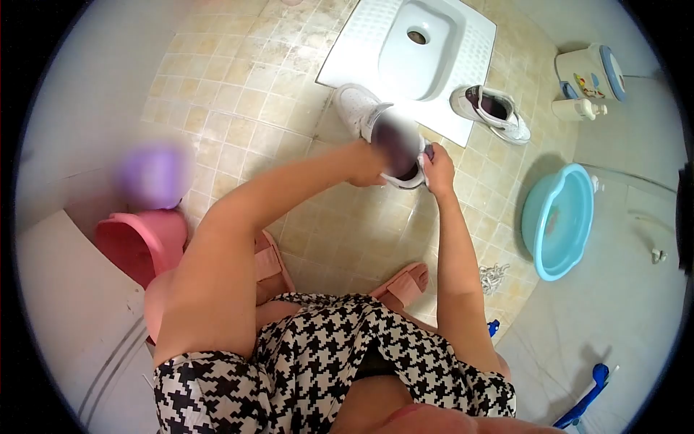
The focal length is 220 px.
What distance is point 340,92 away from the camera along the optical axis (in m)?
0.421

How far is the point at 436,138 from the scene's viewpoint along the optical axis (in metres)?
0.518

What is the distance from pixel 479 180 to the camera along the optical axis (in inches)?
22.00

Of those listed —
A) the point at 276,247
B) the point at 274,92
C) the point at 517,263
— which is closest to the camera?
the point at 274,92

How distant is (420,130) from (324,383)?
54.1 cm

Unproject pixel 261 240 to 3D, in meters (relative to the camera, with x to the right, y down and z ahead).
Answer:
(-0.233, 0.049, 0.519)

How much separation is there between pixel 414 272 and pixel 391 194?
0.218 metres

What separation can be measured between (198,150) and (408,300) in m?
0.708

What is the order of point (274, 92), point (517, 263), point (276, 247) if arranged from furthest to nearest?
point (517, 263)
point (276, 247)
point (274, 92)

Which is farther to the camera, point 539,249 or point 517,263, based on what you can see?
point 517,263

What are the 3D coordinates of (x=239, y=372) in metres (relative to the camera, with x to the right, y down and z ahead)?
(-0.084, 0.111, 0.118)

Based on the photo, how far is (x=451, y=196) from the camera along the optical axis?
1.322ft

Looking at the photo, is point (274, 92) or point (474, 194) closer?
point (274, 92)

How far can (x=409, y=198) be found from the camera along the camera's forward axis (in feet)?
1.845

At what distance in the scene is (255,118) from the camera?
0.461 meters

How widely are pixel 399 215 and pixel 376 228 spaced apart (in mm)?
69

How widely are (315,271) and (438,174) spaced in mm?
400

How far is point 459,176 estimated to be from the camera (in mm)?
554

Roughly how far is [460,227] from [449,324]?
7.01 inches

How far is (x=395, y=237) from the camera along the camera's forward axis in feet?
1.911

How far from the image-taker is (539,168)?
1.826 ft

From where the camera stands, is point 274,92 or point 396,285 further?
point 396,285

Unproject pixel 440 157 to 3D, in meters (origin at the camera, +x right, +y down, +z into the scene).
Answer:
(0.177, -0.130, 0.419)
